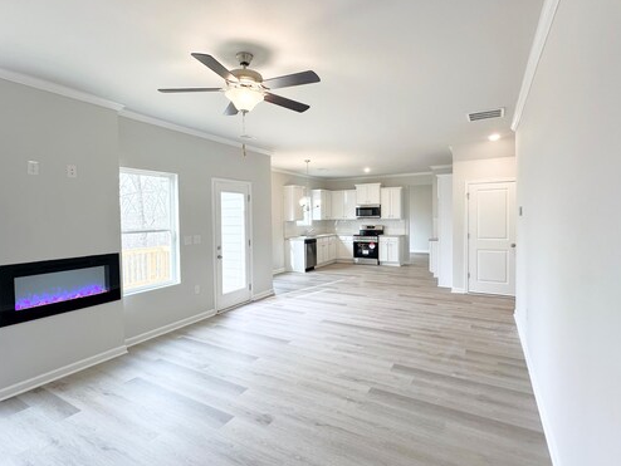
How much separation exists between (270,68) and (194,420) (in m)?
2.78

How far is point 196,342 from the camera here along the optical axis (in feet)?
12.8

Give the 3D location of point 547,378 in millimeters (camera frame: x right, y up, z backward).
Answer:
(1545, -952, -2306)

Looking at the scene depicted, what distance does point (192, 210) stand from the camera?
4548 millimetres

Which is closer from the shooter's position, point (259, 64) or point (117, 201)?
point (259, 64)

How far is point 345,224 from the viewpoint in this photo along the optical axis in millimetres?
10780

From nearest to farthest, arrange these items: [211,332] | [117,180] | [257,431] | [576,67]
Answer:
[576,67]
[257,431]
[117,180]
[211,332]

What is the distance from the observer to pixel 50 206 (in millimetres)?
2973

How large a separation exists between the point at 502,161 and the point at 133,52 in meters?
5.55

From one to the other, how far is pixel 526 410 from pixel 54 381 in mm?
3946

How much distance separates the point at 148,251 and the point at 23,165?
1612 millimetres

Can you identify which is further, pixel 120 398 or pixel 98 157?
pixel 98 157

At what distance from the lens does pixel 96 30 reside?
2.11m

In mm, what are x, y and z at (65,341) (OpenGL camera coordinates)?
(-2335, -1026, -3137)

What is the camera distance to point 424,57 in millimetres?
2593

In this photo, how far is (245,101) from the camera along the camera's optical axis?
2.45 meters

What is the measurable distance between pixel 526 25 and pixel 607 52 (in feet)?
4.42

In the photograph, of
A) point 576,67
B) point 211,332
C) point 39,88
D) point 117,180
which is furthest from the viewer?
point 211,332

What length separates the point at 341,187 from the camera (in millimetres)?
10753

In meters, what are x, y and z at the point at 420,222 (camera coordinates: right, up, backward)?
(3.52, 0.34, -11.05)

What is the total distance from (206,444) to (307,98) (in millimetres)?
3067

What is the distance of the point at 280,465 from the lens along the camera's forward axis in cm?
203

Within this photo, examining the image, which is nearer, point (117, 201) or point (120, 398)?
point (120, 398)
